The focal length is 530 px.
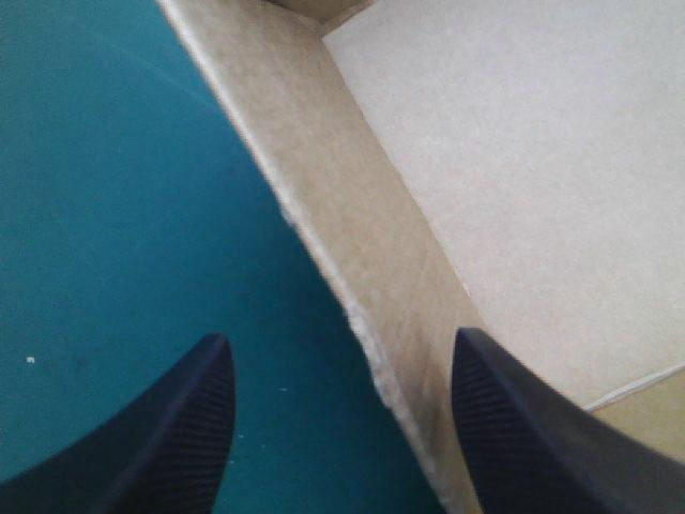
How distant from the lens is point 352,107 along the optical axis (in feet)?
0.630

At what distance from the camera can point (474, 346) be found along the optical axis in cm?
10.5

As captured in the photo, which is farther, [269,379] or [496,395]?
[269,379]

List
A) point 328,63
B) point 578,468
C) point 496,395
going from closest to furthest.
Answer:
point 578,468 → point 496,395 → point 328,63

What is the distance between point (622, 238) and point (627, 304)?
1.03 inches

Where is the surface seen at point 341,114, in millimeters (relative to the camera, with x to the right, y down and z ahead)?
(1, -39, 175)

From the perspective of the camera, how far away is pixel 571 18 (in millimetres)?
188

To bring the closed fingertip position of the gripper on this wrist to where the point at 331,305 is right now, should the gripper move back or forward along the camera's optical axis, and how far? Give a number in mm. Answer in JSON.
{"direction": "forward", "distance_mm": 99}

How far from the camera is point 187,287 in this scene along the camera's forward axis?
0.738 ft

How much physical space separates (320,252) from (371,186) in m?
0.060

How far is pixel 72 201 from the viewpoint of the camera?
0.223 metres

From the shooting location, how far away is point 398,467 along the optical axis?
0.230m

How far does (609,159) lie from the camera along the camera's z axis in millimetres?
195

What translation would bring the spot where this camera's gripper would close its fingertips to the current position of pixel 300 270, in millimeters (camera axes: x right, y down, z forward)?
(-17, -15, 98)

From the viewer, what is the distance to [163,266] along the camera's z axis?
224mm

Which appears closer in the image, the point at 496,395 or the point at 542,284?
the point at 496,395

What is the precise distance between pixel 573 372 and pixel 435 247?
3.00 inches

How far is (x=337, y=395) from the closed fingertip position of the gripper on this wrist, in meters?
0.113

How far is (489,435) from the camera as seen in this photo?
0.313 ft

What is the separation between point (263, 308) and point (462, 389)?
0.127m

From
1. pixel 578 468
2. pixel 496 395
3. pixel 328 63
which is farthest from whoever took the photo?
pixel 328 63

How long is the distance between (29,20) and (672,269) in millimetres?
265

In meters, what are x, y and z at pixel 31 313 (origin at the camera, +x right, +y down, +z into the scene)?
(-0.135, 0.036, 0.235)

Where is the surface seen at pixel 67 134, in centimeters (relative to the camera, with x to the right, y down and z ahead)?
(-11.0, -3.9, 21.8)

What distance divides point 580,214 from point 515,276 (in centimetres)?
3.3

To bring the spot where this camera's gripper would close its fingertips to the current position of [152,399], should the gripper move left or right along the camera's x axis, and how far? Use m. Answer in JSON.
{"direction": "left", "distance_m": 0.032}

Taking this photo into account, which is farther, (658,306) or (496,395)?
(658,306)
